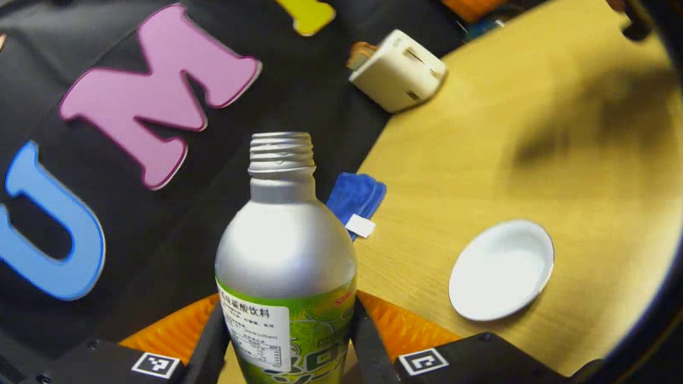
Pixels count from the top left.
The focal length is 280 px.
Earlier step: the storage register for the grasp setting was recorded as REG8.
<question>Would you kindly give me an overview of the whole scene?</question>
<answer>The view is tilted, with a gripper with orange parts at the bottom, around a silver and green bottle. Behind it is a light wooden table with a white dish, a blue cloth and a cream toaster-like object. A black backdrop with large colourful letters fills the left side.</answer>
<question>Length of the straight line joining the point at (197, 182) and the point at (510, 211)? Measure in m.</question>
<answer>0.500 metres</answer>
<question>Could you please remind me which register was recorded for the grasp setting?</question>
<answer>It was REG8.</answer>
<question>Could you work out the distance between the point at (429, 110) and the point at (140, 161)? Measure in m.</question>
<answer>0.615 metres</answer>
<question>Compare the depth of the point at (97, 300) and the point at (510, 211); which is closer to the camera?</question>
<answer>the point at (510, 211)</answer>
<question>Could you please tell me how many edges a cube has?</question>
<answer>A cube has 12 edges.</answer>
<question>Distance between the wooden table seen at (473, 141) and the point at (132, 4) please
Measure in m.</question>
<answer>0.785 metres</answer>
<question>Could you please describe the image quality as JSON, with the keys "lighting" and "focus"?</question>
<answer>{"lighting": "bright on the table, with darker areas over the black backdrop", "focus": "somewhat soft overall"}</answer>
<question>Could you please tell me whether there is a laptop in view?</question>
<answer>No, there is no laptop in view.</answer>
